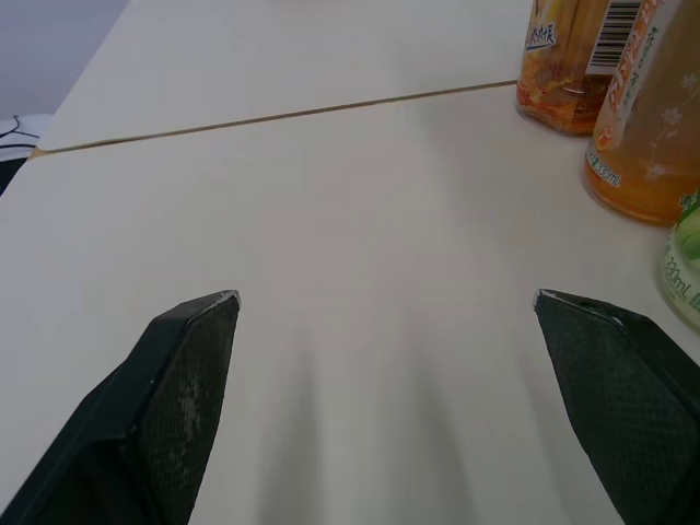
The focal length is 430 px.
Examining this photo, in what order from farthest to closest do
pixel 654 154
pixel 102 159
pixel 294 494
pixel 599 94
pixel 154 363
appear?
pixel 102 159 > pixel 599 94 > pixel 654 154 > pixel 294 494 > pixel 154 363

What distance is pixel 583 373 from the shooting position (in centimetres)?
8.2

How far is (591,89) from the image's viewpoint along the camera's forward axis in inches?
7.95

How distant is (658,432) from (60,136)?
1.100ft

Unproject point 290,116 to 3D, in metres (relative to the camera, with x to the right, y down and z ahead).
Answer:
(-0.038, -0.088, 0.261)

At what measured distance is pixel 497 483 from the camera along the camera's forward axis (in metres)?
0.12

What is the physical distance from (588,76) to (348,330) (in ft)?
0.54

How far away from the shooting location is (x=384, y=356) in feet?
0.48

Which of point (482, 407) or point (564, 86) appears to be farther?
point (564, 86)

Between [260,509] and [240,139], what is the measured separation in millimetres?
197

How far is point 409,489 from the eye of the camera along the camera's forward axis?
0.12 metres

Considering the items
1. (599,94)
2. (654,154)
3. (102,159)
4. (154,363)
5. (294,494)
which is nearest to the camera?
(154,363)

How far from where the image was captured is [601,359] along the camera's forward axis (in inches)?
3.00

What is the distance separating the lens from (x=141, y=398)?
0.06 meters

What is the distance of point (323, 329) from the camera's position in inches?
6.08

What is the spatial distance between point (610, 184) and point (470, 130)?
0.08 m

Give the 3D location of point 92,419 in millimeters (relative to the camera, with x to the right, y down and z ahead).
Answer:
(-35, 21, 58)

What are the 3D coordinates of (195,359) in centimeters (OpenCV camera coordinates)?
(-2.7, 1.7, 7.4)

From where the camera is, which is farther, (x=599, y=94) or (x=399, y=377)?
(x=599, y=94)

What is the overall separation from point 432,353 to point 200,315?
89 millimetres

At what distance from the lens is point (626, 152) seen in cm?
16.7

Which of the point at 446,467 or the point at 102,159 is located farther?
the point at 102,159

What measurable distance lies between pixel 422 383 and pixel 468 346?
21mm
